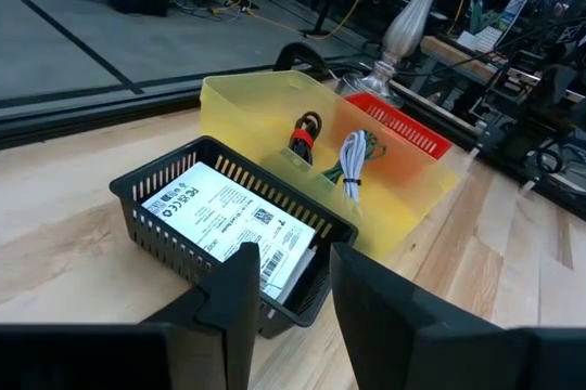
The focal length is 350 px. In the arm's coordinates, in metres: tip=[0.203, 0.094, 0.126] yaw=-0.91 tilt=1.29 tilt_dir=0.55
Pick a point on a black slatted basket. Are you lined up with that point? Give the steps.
Black slatted basket: pixel (158, 238)
Where the gripper would land if lowered vertically: below the image
Gap right in the image ≈ -0.049 m
Gap up in the image ≈ 0.094 m
Image right, in the arm's axes = (cos(yaw), sin(yaw)) = (cos(-0.91), sin(-0.91)) = (0.614, -0.790)
Image up, in the arm's axes = (-sin(yaw), cos(yaw)) = (0.790, 0.614)
Move = gap right · image right + gap up · image up = -0.049 · (0.614, -0.790) + 0.094 · (0.790, 0.614) = (0.044, 0.096) m
Goal = tip + move = (0.203, 0.094) + (0.044, 0.096) = (0.247, 0.190) m
Length of the move = √(0.044² + 0.096²) = 0.106 m
Lined up (within 0.02 m)? 0.106 ≥ 0.02, so no
